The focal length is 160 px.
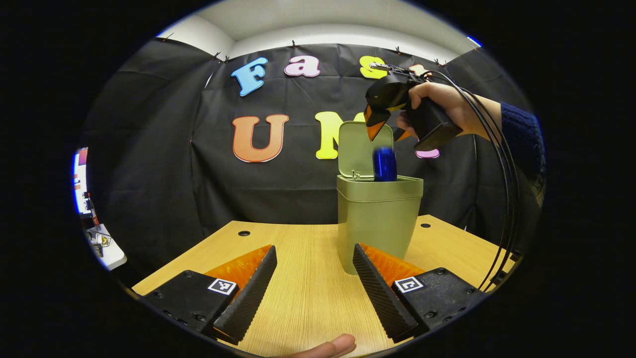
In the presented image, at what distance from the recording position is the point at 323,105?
76.8cm

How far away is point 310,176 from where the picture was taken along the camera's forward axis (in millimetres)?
765

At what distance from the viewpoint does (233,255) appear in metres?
0.412

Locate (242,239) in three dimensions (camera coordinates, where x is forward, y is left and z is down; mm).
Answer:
(529, 282, 248)

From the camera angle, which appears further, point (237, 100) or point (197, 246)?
point (237, 100)

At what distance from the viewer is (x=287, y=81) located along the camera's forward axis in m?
0.732

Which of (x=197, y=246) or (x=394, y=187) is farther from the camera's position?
(x=197, y=246)

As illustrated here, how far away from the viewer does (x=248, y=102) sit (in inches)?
28.00

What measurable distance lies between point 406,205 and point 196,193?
904 mm

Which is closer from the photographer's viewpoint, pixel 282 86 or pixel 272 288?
pixel 272 288

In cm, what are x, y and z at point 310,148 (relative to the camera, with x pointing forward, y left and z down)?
(77.0, 2.4, -19.2)

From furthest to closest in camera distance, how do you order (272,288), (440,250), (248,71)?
(248,71), (440,250), (272,288)

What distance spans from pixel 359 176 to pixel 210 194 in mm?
742

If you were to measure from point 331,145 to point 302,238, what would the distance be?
1.676 ft

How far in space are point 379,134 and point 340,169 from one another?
0.178m

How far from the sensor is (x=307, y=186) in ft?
2.510

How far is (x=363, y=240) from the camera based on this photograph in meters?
0.315

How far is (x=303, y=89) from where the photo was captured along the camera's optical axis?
751 millimetres

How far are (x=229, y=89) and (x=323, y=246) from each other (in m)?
1.035

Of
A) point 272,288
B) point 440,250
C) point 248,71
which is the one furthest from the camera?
point 248,71

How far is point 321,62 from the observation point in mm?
736

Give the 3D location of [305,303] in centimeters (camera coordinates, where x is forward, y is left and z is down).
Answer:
(24.1, 2.2, 28.7)

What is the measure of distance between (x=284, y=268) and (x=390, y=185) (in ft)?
1.181
